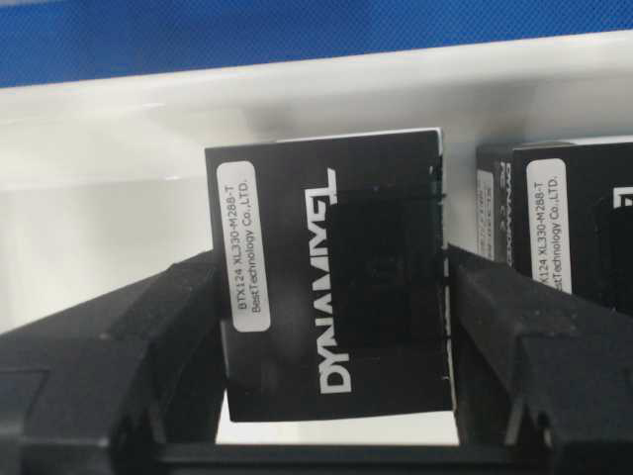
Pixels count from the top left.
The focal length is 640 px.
the black box located at <326, 223> width, estimated	4.5 centimetres
